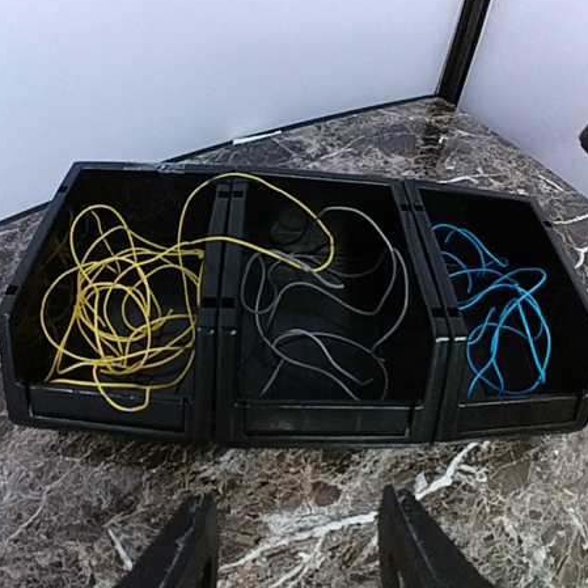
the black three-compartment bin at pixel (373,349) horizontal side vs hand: Right
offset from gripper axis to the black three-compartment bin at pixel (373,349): Right by 50 mm, down by 67 mm
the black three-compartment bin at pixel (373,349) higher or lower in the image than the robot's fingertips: Higher
